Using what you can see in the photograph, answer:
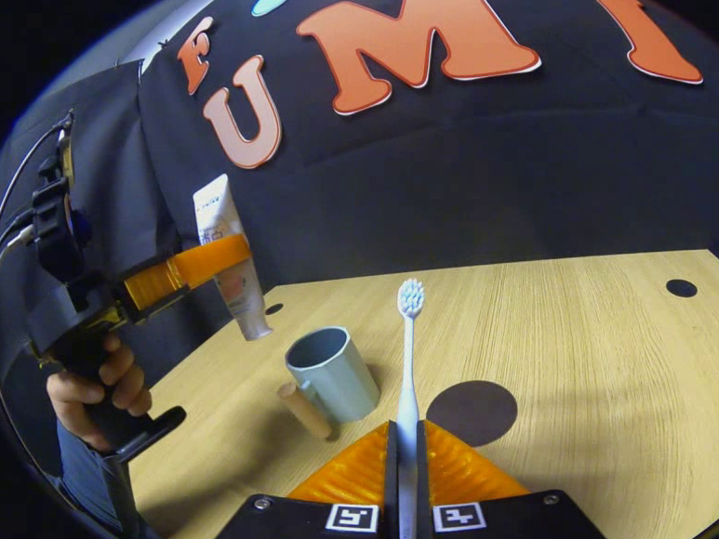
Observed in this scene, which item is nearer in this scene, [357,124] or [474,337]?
[474,337]

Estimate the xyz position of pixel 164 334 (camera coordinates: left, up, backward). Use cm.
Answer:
(73.6, -24.2, -90.9)

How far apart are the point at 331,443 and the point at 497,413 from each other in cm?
16.9

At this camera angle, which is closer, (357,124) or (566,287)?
(566,287)

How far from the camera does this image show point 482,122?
1.258 feet

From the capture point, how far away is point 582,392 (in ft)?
0.644

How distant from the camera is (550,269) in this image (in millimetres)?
432

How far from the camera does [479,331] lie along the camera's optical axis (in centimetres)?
35.7

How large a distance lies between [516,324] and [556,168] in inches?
11.15

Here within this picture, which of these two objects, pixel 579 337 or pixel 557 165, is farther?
pixel 557 165

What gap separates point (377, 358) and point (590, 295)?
1.051 feet

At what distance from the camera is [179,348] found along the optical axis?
0.932 metres

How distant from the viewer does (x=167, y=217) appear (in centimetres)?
88.9

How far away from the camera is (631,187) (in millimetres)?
301

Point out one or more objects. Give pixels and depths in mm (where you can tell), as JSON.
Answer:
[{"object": "toothbrush", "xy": [408, 372]}, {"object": "cup", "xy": [332, 374], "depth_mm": 251}, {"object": "tabletop", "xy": [623, 372], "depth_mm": 189}]

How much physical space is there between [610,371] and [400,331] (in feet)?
0.957

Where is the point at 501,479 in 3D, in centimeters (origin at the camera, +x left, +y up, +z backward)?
(-4.5, -7.9, -6.8)

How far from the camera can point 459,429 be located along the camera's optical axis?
221 millimetres
